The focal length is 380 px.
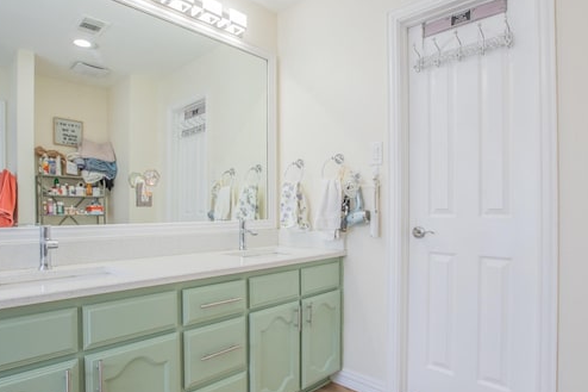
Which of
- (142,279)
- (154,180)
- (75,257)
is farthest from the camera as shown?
(154,180)

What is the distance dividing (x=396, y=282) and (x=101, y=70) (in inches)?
71.2

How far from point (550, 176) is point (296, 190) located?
131cm

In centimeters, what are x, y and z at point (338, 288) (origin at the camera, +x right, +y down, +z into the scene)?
(26, 54, 220)

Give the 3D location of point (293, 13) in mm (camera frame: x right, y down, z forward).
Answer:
(-6, -1200, 2528)

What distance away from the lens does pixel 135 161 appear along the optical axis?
1.91 metres

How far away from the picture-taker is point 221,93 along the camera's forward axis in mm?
2311

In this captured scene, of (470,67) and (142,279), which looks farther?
(470,67)

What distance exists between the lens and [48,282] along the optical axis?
1424 millimetres

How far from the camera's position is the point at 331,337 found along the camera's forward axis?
7.04 ft

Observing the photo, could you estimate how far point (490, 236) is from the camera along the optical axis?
178cm

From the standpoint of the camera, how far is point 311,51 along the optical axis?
2.42 metres

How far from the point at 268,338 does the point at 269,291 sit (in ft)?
0.74

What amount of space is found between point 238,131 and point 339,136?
649 millimetres

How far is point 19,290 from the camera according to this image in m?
1.17

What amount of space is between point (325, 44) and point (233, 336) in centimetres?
175

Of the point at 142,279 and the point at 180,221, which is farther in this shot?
the point at 180,221

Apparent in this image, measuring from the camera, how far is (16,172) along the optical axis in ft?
5.01

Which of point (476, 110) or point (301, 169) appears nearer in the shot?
point (476, 110)

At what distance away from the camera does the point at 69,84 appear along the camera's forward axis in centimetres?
170

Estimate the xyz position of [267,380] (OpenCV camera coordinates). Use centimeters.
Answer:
(-13, 87, 176)

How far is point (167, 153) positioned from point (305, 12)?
1279mm

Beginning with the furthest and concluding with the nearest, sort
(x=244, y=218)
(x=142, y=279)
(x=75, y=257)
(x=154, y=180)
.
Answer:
(x=244, y=218) → (x=154, y=180) → (x=75, y=257) → (x=142, y=279)
